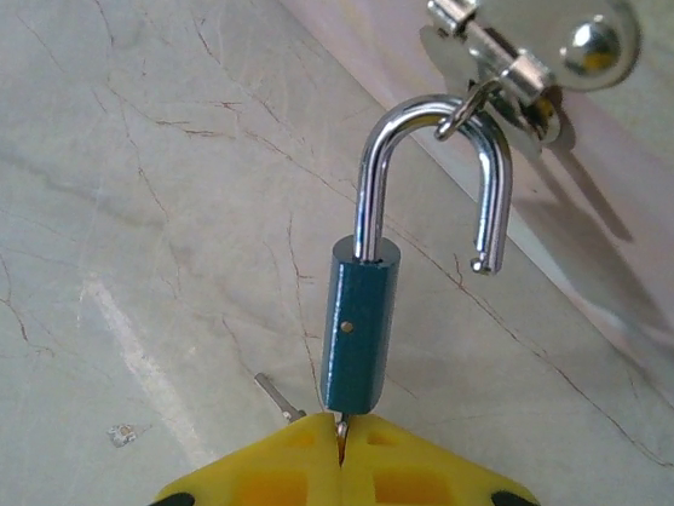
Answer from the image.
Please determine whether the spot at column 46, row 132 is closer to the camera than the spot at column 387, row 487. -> nope
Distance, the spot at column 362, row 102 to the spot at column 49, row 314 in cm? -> ~10.0 cm
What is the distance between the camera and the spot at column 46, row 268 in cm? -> ~12.6 cm
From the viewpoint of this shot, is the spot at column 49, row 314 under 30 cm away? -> yep
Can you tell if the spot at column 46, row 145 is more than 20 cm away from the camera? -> nope
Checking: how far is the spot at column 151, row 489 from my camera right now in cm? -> ~11.7 cm
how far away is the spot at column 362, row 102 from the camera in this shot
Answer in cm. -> ~12.2 cm
